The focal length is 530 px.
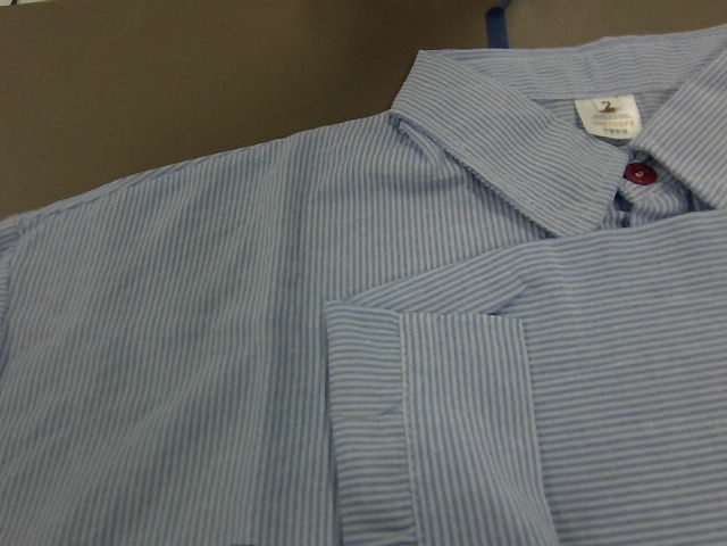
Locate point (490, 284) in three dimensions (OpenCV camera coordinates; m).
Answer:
(0.047, 0.005, 0.197)

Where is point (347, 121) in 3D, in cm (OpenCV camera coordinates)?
(-0.8, -7.0, 24.7)

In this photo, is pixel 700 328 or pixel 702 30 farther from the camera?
pixel 702 30

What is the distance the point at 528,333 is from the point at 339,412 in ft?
0.238

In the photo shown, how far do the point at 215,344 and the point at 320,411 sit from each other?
0.159 ft

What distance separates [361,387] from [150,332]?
8.6 cm

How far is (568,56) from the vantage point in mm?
253

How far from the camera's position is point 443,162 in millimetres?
225

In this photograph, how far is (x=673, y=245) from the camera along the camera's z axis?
19.6 cm

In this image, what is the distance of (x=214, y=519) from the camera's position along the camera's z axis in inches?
6.61

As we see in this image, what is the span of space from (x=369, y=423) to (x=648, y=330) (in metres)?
0.102

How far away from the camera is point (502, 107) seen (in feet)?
0.768

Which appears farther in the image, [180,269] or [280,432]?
[180,269]

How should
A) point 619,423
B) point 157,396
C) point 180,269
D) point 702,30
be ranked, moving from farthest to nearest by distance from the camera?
point 702,30, point 180,269, point 157,396, point 619,423

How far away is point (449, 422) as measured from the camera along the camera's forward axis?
175 mm

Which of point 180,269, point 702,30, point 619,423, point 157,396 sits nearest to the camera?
point 619,423

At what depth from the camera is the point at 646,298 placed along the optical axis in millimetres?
188

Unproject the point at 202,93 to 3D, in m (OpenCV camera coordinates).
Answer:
(-0.083, -0.091, 0.268)

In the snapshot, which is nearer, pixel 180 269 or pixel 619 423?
pixel 619 423

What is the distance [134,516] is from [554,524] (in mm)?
133

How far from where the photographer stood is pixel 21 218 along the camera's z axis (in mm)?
237

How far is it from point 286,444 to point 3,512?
0.099 m

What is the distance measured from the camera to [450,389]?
0.592 ft
